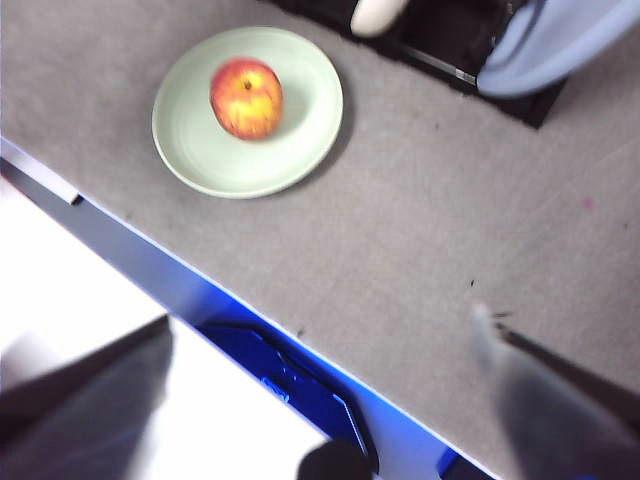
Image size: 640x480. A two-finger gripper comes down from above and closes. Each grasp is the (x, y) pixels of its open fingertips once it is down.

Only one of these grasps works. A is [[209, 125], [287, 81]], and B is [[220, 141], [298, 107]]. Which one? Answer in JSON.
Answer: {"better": "A", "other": "slips"}

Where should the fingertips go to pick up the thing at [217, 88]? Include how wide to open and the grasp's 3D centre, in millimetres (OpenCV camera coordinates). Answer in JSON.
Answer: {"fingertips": [[207, 122], [291, 87]], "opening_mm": 90, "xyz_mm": [-77, -132, 447]}

